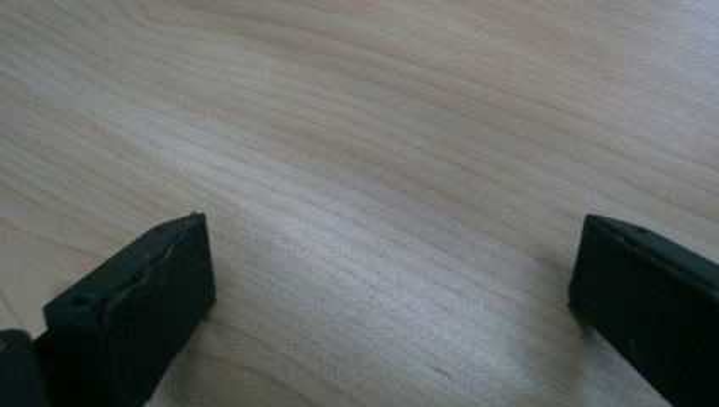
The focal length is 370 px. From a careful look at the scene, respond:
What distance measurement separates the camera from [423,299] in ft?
0.32

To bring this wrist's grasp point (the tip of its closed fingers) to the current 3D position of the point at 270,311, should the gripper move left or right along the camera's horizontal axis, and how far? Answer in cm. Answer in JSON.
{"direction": "left", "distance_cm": 3.2}

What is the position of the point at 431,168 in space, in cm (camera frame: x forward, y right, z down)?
(11.4, 2.2, -1.1)

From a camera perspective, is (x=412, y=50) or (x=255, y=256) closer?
(x=255, y=256)

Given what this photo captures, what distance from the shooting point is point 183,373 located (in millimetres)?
92

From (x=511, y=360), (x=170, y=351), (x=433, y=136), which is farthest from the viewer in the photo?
(x=433, y=136)

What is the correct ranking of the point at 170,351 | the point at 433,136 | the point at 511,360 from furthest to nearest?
the point at 433,136 → the point at 511,360 → the point at 170,351

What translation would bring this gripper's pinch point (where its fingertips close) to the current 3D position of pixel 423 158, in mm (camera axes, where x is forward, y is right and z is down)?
(3, 11, -20)

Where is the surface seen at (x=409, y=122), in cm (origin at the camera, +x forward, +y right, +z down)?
(12.1, 1.7, -2.6)

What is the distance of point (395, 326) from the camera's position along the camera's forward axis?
9.6 centimetres

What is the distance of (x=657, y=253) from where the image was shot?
0.211 ft

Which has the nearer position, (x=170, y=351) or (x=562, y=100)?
(x=170, y=351)

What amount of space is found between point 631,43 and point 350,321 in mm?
141

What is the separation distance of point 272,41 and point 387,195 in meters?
0.08

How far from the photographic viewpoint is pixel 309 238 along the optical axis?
0.11 metres

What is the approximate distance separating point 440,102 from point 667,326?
0.09 m

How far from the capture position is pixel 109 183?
0.11 metres

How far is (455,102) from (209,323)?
0.331 feet

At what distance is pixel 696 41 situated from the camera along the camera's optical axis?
0.13 meters

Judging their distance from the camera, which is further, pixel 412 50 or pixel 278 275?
pixel 412 50

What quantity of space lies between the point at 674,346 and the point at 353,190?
0.08 m

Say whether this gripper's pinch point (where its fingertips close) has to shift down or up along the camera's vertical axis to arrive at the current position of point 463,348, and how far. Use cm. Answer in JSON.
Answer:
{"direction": "down", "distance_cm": 3.0}

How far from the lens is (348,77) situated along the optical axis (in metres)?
0.13

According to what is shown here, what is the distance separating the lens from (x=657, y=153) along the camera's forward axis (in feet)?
0.37

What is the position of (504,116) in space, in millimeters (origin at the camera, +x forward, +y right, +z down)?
(121, 48, -29)

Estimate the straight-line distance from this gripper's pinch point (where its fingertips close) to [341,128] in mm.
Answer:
35

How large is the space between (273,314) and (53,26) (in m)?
0.14
